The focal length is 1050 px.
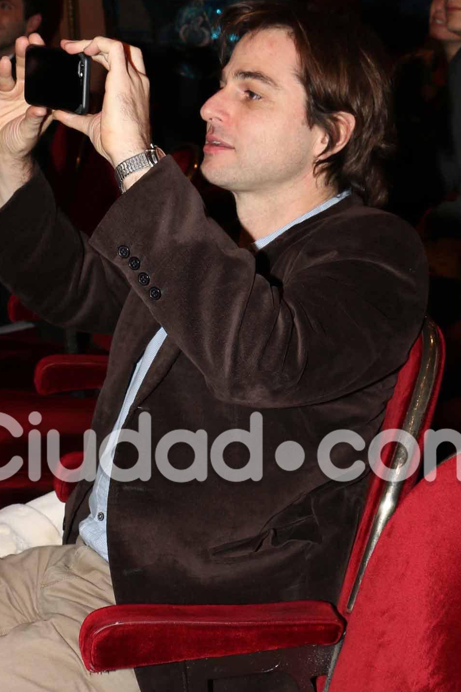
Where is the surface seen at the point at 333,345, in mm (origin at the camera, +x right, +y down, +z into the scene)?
(116, 0, 1198)

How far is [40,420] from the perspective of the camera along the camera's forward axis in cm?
222

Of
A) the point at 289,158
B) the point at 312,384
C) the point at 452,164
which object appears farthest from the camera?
the point at 452,164

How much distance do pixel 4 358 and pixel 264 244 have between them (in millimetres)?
1306

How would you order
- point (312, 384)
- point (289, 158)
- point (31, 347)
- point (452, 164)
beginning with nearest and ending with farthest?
point (312, 384) → point (289, 158) → point (31, 347) → point (452, 164)

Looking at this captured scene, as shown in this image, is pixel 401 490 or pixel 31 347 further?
pixel 31 347

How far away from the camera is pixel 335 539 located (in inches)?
52.7

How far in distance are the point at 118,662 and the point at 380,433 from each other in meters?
0.43

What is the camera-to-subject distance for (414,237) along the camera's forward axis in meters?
1.33

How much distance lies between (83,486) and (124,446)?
0.19m

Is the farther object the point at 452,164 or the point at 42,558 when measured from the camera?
the point at 452,164

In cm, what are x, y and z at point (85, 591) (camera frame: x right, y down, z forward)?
(-19, 33, 139)

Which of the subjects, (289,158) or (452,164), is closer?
(289,158)

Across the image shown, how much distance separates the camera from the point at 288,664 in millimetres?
1267

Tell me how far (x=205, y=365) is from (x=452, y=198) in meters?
2.31

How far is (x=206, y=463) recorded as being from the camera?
1.32 m

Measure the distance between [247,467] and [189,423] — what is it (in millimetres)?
96

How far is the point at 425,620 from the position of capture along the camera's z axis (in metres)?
1.03

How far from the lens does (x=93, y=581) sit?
140 centimetres

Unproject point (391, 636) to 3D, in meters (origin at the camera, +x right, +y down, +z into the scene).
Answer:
(0.17, 0.31, 1.09)

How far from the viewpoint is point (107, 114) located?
48.8 inches

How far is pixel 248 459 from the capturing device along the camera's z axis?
1.31 m

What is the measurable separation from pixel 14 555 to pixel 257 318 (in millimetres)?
641
